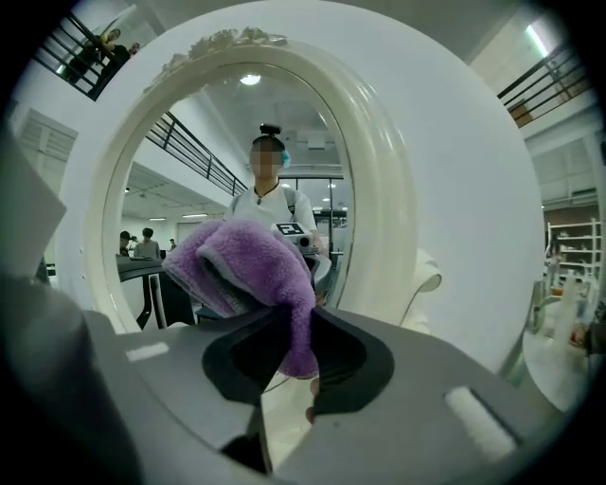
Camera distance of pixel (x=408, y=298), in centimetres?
10.5 centimetres or so.

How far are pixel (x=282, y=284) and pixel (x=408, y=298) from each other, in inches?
That's roughly 4.4 inches.

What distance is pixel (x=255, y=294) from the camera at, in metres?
The depth is 0.099 metres.

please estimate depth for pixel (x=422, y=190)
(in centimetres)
It's 11.4 centimetres away.

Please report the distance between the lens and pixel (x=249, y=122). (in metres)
3.517 metres, roughly.

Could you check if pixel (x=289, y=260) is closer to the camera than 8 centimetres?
Nope

